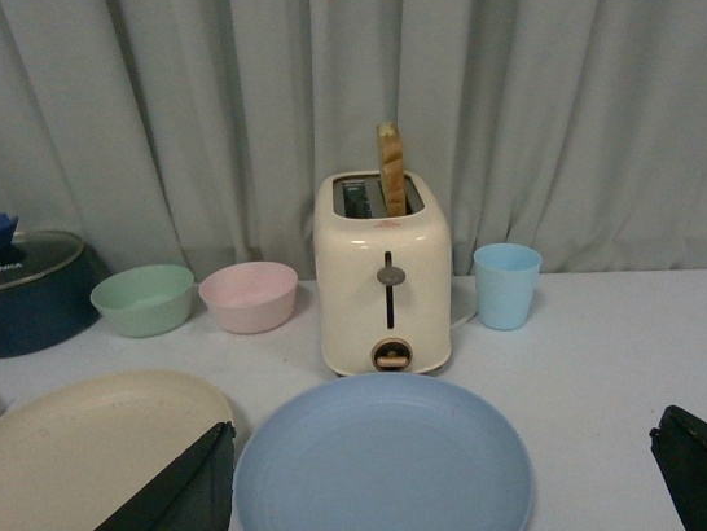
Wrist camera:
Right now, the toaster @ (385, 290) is 0.366 m from the gripper tips.
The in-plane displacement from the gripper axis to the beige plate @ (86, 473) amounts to 0.254 m left and 0.259 m down.
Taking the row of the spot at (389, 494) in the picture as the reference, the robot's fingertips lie above it.
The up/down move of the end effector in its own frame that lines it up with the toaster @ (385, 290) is 0.148 m down.
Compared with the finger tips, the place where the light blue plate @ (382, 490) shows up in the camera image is lower.
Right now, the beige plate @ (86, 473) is 0.425 m from the gripper tips.
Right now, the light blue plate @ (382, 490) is 0.324 m from the gripper tips.
